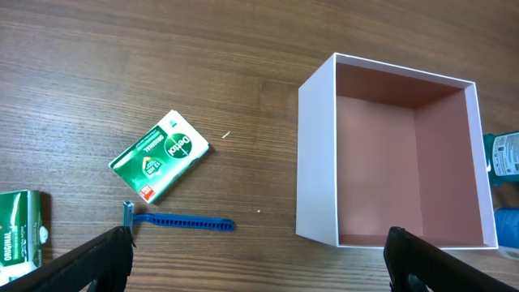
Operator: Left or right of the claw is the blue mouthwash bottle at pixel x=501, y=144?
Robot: Should be right.
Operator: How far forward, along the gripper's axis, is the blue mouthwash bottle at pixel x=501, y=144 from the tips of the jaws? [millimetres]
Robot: Roughly 253 millimeters ahead of the tips.
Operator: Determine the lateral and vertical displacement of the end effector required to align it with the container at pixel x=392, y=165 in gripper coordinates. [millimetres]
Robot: To center the container at pixel x=392, y=165 on the tool axis, the gripper moves 186 millimeters right and 112 millimeters down.
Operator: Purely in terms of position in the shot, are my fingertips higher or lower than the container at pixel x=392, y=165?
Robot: The fingertips are lower in the shot.
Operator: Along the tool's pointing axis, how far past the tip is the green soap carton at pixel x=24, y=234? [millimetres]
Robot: I'd say 102 millimeters.
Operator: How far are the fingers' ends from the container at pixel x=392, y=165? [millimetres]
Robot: approx 330 millimeters
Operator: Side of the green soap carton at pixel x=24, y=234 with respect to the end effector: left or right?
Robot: Hmm, left.
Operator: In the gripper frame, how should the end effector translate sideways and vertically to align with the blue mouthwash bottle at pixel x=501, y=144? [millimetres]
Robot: The gripper should go 333 millimeters right and 83 millimeters down.
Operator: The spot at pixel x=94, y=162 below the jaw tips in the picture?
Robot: No.
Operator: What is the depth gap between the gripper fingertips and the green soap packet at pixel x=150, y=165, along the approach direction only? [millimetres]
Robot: It's 157 millimeters.
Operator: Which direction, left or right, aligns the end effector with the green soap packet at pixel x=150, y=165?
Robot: Going by the photo, left.
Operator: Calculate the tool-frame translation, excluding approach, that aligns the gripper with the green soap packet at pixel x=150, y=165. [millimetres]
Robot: To line the gripper up with the green soap packet at pixel x=150, y=165 in its own frame, it should move 109 millimeters left and 61 millimeters down.
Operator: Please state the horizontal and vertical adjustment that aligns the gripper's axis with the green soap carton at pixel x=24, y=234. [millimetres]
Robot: To center the green soap carton at pixel x=24, y=234 on the tool axis, the gripper moves 208 millimeters left and 99 millimeters down.
